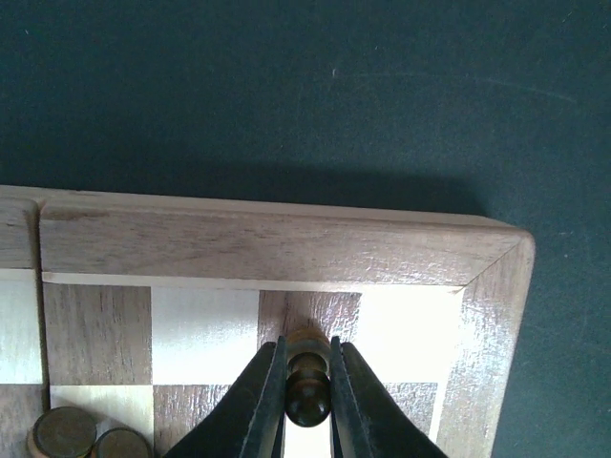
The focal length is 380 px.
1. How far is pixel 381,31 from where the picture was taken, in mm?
119 mm
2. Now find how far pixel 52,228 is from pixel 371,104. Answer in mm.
100 mm
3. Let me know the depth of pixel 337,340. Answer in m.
0.089 m
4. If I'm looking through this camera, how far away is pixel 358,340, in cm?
11.5 cm
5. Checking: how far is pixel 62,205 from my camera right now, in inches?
3.8 in
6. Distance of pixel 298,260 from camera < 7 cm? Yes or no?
No
